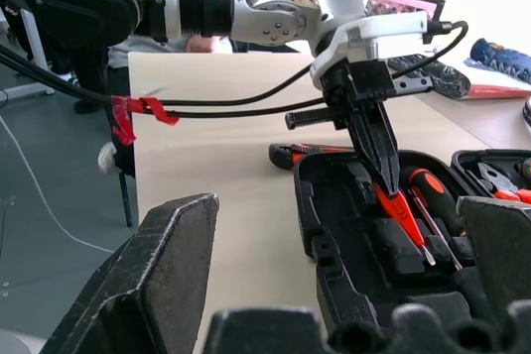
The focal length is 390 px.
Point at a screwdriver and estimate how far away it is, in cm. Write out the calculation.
Pixel: (435, 196)
Edges: (425, 207), (447, 189)
Span in the image = √((447 − 425)² + (207 − 189)²) = 28 px
Actual span ≈ 2.3 cm
Depth = focal length × actual span / span in the image = 390 × 2.3 / 28 = 32.0 cm
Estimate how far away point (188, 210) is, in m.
0.08
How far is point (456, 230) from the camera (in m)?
0.28
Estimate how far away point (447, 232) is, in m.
0.28
